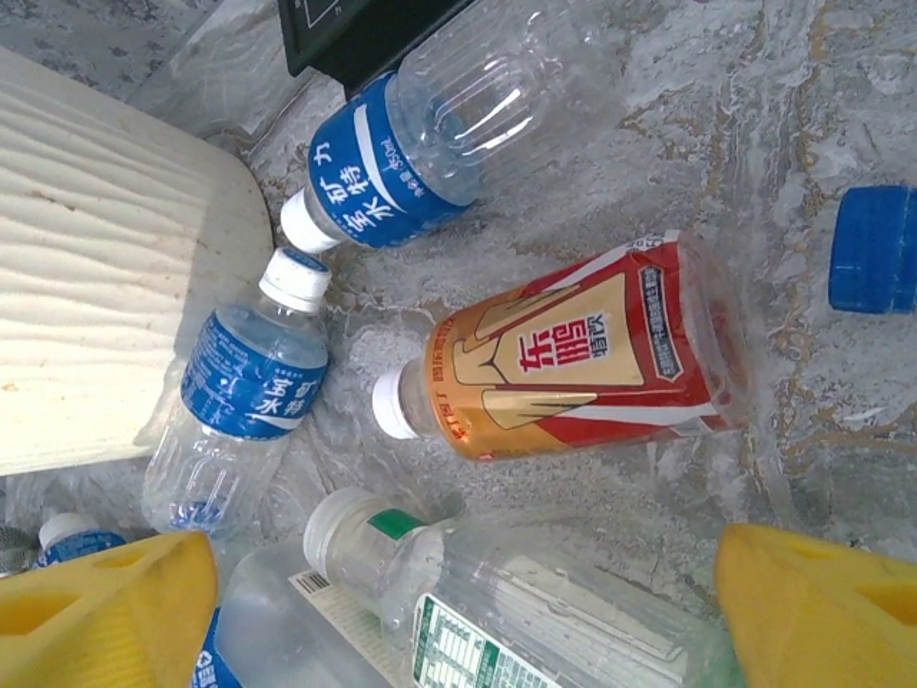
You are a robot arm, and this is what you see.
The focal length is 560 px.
<question>Is the blue cap near (874,251) to your left, gripper-wise?</question>
<answer>No.</answer>
<question>What's the approach distance from the fingertips to the blue-capped bottle near (255,369) in centimetres? Digits only.</question>
<answer>16.4</answer>
<question>In this image, is the blue-labelled bottle near (513,82) less than 20 centimeters from the tips of the fingers?</question>
<answer>Yes.</answer>
<question>Test item: indicate whether the blue-capped bottle near (255,369) is located left or right of the gripper.</question>
<answer>left</answer>
<question>how much further forward from the fingertips to the blue cap near (874,251)
Report lengths in centimetres. Digits only.</question>
<answer>6.0</answer>
